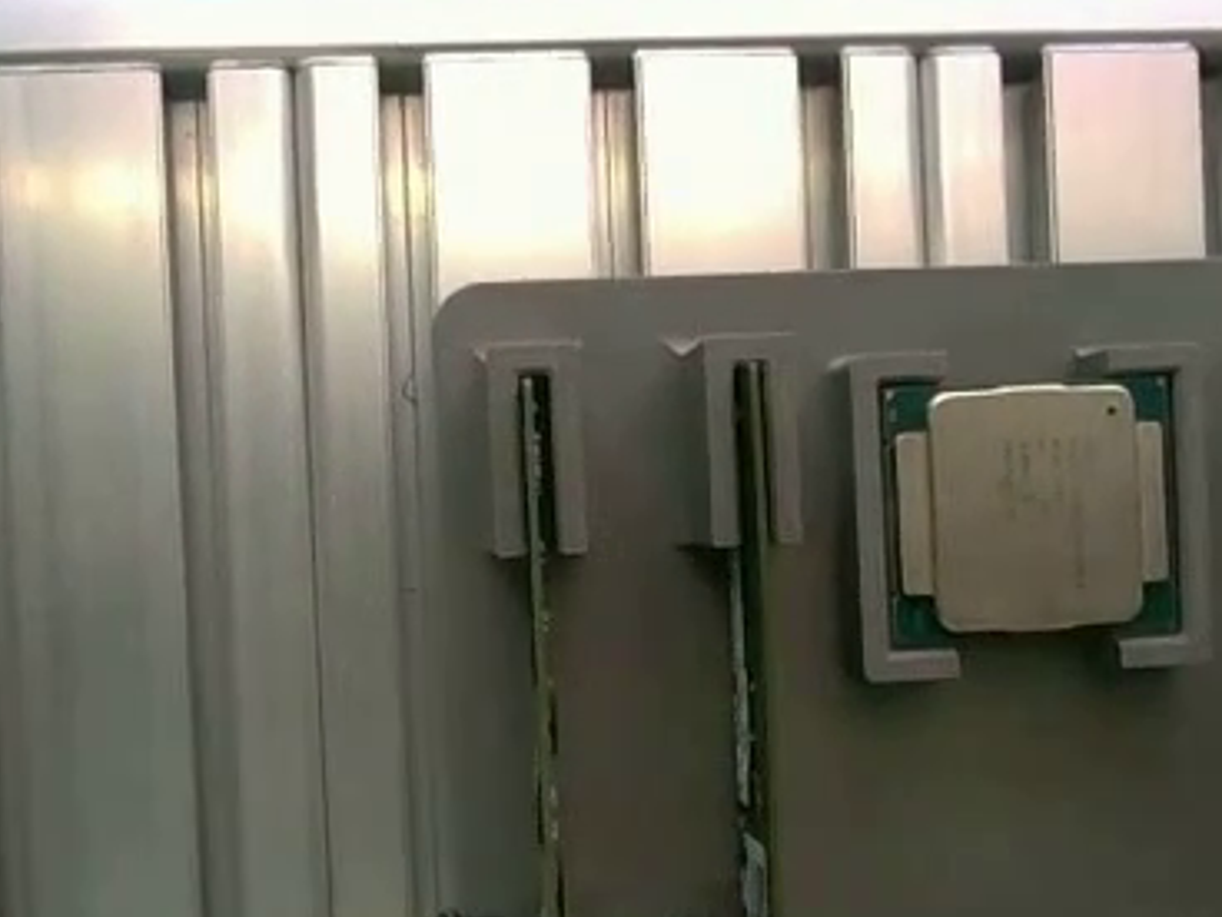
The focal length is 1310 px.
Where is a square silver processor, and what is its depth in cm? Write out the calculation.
Pixel: (1044, 536)
Edges: (902, 513), (1151, 503)
Size in pixels = √((1151 - 902)² + (513 - 503)²) = 249 px
Physical size ≈ 4.5 cm
Depth = focal length × physical size / size in pixels = 1310 × 4.5 / 249 = 23.7 cm
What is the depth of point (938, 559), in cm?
23.1
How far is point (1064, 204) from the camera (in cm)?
25.2
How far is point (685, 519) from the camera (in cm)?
23.9
